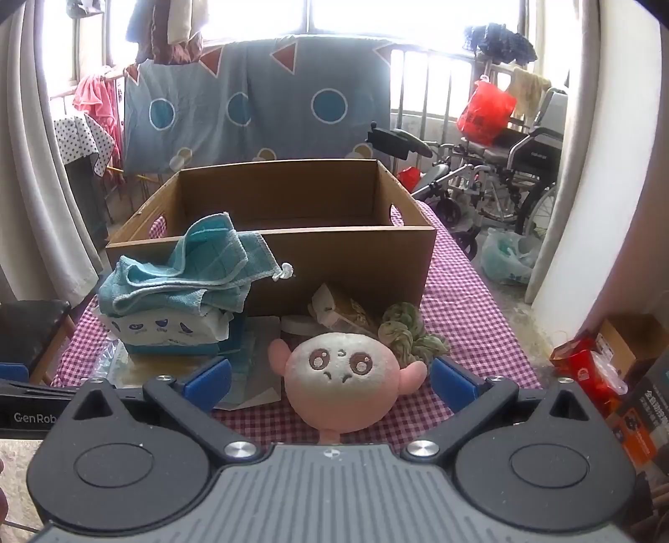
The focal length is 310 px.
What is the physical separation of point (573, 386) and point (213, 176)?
54.7 cm

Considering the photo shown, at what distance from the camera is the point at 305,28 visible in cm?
139.8

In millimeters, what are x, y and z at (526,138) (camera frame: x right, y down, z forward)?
(729, -550, 917)

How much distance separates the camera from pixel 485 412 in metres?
0.07

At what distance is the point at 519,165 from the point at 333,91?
41.37 inches

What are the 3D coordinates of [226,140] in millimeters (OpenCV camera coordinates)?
(-616, -844, 1612)

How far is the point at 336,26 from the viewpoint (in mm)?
1397

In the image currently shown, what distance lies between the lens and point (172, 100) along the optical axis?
144.2 cm

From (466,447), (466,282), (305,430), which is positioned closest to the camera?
(466,447)

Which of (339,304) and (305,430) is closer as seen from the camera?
(305,430)

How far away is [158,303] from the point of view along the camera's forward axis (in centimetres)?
22.0

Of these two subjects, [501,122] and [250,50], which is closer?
[501,122]

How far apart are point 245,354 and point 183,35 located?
1.37m

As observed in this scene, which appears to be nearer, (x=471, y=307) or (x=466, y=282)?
(x=471, y=307)

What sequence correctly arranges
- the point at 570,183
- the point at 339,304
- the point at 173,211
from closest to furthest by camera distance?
the point at 339,304, the point at 173,211, the point at 570,183

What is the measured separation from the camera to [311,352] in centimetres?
23.4

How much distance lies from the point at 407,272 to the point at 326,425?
0.18 meters

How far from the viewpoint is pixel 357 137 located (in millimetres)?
1629

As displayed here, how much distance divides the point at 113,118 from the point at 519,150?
7.441ft

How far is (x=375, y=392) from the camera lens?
21.5 cm

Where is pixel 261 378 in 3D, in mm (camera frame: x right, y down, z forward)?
(-65, 86, 276)

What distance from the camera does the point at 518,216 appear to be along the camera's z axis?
42.78 inches

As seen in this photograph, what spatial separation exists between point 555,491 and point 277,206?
545 mm
